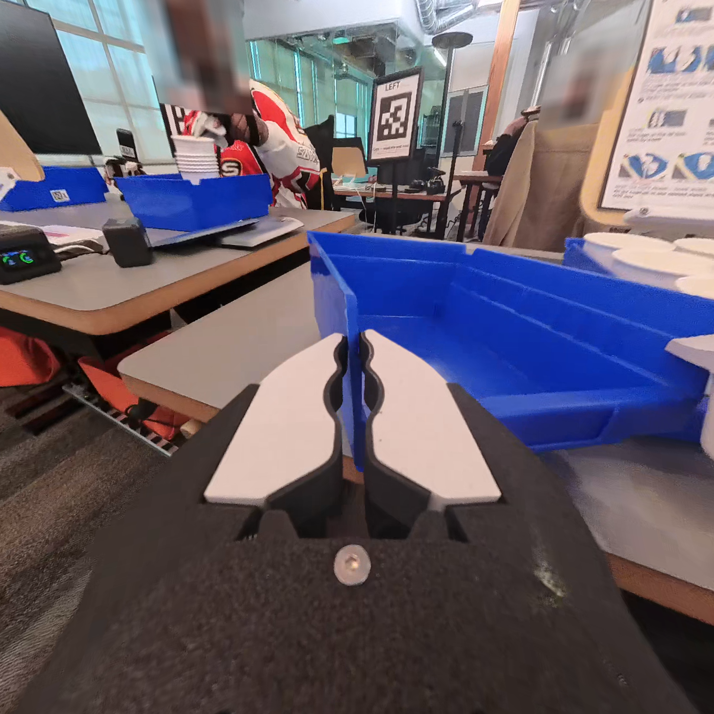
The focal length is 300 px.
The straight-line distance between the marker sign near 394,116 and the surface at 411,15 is 4764 mm.
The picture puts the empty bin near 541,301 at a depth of 272 mm.
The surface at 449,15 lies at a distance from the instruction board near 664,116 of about 5901 mm.
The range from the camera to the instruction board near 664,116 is 428 mm.
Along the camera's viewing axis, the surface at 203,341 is 375 mm out.
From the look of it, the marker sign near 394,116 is 1221 mm from the camera.
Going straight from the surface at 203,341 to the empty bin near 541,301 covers 376 mm.
